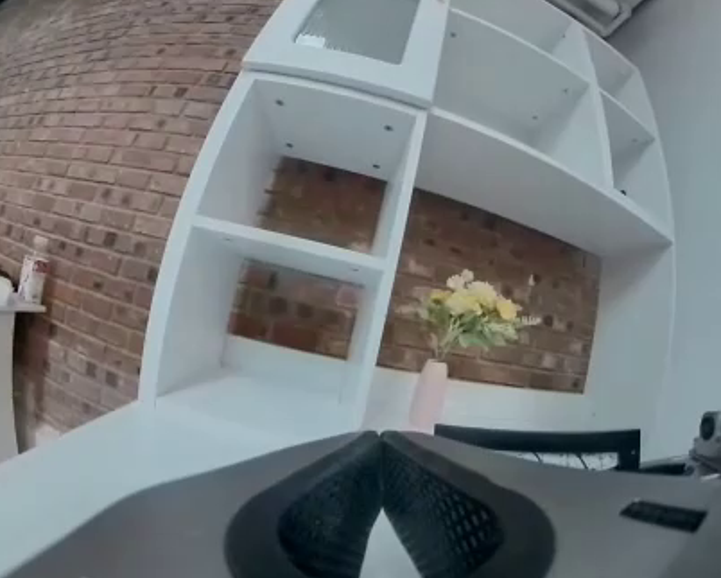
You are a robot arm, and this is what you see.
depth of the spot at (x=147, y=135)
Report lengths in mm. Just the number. 594
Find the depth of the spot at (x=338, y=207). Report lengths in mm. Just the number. 639
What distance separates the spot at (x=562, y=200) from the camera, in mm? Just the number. 459
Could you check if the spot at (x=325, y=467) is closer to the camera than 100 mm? Yes
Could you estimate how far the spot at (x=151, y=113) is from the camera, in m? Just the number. 0.597
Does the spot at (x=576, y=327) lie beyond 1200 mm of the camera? No
